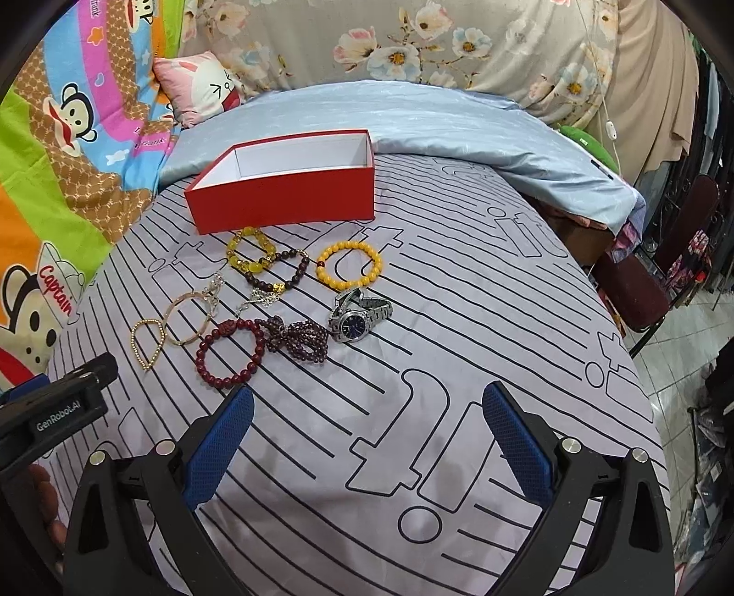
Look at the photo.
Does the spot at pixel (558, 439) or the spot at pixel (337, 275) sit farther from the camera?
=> The spot at pixel (337, 275).
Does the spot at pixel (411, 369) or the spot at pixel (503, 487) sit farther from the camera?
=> The spot at pixel (411, 369).
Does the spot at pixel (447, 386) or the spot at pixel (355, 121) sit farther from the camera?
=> The spot at pixel (355, 121).
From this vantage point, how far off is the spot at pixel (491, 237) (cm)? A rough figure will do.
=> Around 30 cm.
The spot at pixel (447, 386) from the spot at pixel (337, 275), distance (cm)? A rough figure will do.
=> Around 14 cm.
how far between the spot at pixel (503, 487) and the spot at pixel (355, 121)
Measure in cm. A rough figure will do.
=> Around 67 cm.
